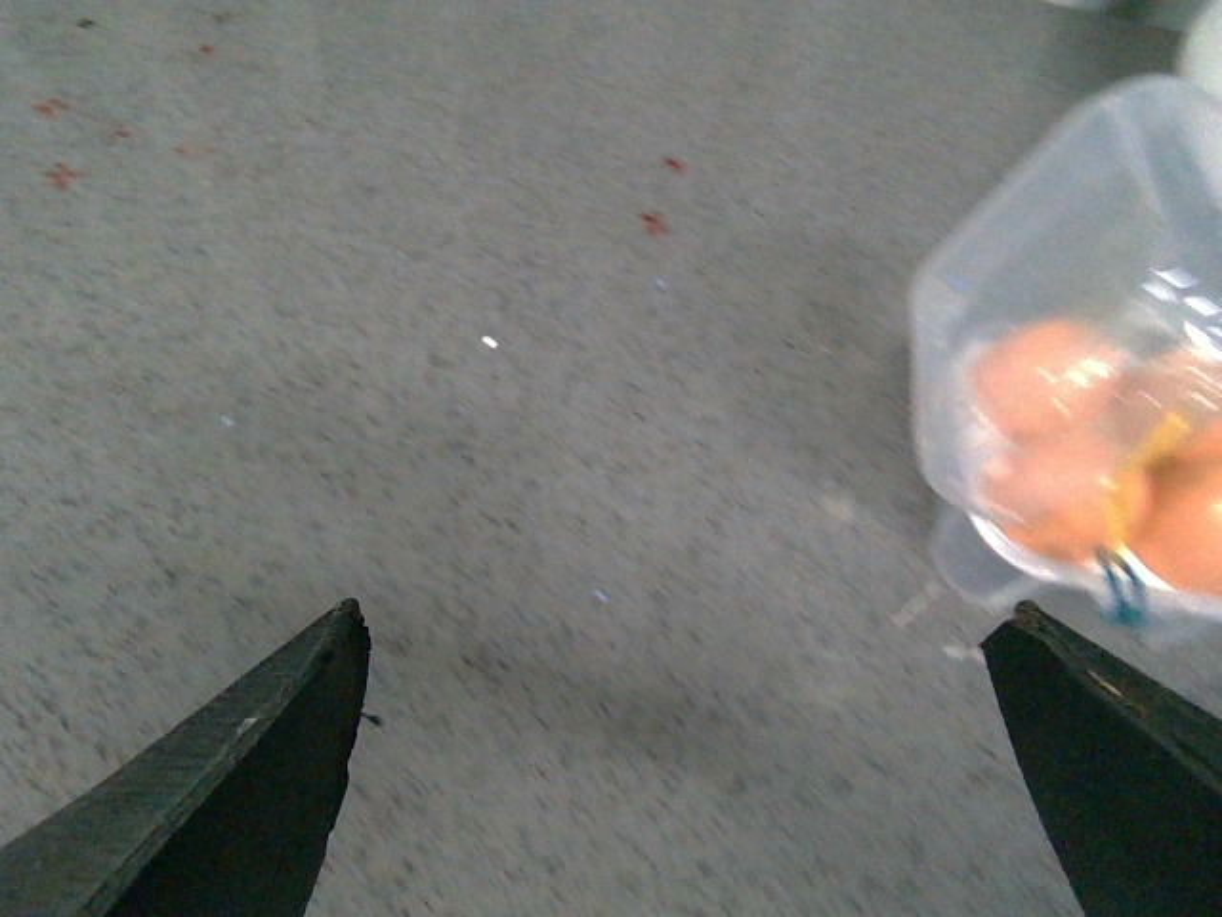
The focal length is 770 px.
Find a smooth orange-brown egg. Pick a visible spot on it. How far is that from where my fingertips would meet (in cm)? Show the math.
Where the fingertips would meet: pixel (676, 630), depth ≈ 10.2 cm
Smooth orange-brown egg: pixel (1177, 543), depth ≈ 22.5 cm
Forward = object depth - fingertip depth = 22.5 - 10.2 = 12.3 cm
Right of the fingertips ≈ 16.0 cm
Down from the fingertips ≈ 0.1 cm
Total distance = √(forward² + right² + down²) = √(12.3² + 16.0² + 0.1²) = 20.2 cm
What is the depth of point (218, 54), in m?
0.392
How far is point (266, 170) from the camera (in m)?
0.343
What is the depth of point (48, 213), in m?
0.315
